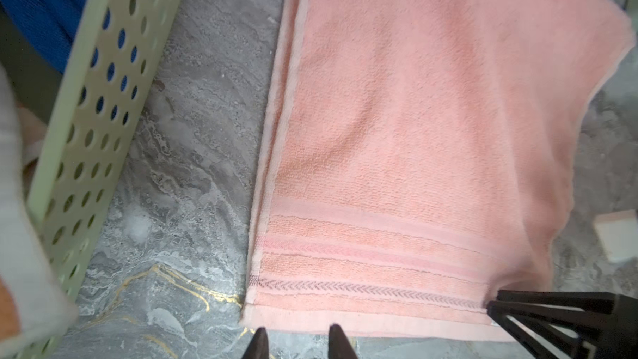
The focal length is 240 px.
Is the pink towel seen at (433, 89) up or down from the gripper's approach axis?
up
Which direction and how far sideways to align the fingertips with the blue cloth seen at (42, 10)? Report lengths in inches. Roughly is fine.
5 to the left
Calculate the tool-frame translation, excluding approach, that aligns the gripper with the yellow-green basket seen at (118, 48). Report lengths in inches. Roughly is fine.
3 to the left, then 4 up
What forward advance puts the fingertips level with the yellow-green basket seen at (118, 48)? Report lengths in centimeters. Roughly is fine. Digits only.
6
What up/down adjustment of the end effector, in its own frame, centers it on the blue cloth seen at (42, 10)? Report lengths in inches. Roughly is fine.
4 up
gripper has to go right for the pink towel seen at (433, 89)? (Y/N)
Y
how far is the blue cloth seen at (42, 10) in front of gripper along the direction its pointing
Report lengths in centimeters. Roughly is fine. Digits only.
8
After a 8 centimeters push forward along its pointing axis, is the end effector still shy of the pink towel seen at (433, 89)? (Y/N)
Y
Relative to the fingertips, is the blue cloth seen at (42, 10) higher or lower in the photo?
higher
